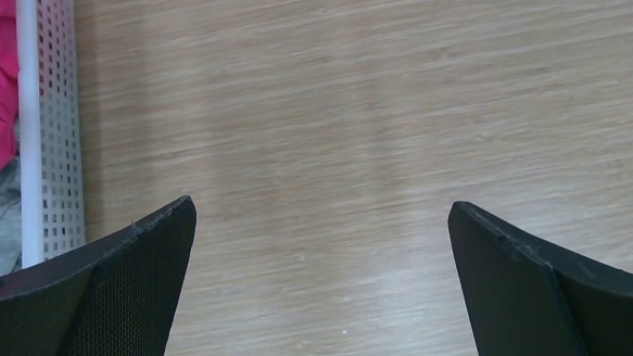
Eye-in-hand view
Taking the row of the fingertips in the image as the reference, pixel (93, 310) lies below it.
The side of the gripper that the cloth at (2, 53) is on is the left.
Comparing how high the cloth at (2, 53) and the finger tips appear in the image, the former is higher.
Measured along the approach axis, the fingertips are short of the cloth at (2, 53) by 15.2 centimeters.
